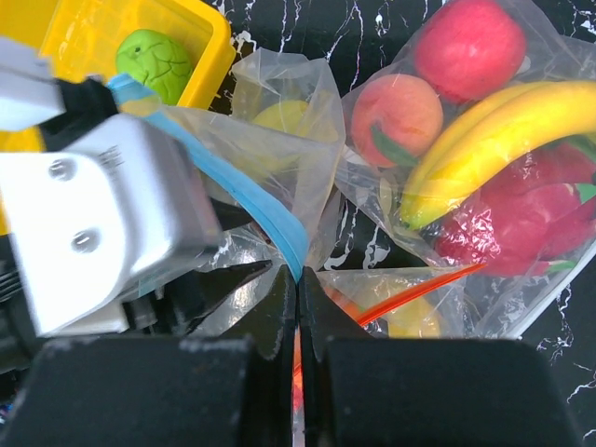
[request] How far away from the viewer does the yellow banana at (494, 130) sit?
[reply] 24.2 cm
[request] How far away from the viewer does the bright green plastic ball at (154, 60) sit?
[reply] 32.6 cm
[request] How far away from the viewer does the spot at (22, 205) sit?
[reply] 9.0 cm
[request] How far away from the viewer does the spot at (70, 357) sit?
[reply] 3.3 cm
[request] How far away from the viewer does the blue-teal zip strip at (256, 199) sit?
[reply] 13.6 cm
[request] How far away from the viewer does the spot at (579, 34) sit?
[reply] 30.6 cm
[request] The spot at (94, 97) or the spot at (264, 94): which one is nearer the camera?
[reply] the spot at (94, 97)
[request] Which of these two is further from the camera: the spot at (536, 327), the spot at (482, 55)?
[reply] the spot at (536, 327)
